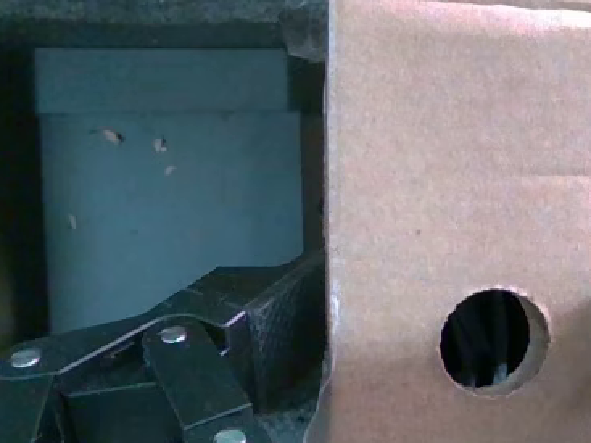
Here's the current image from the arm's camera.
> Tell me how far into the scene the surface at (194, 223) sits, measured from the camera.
about 472 millimeters
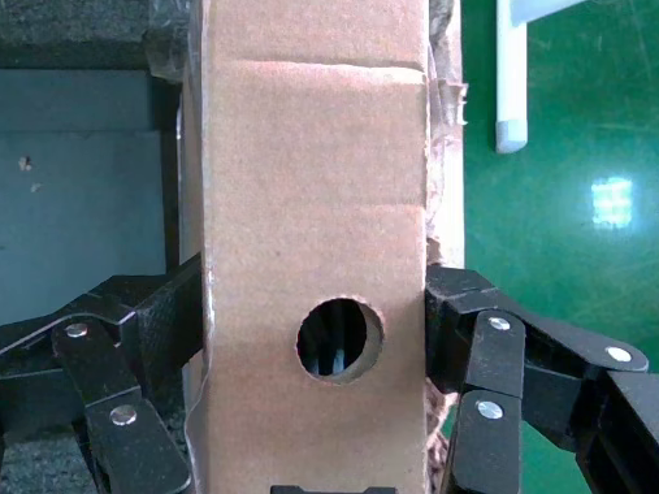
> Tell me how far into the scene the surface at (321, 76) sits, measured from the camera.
about 127 millimeters
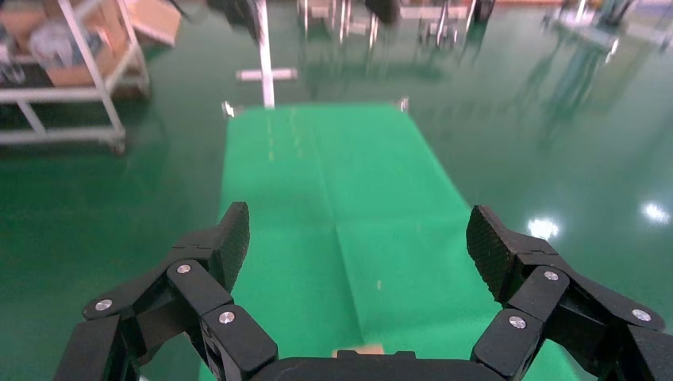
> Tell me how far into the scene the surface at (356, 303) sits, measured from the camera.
about 630 millimeters
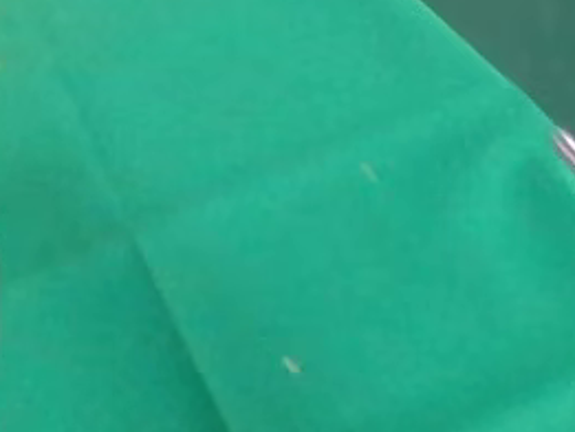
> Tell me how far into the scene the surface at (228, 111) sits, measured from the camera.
about 809 millimeters
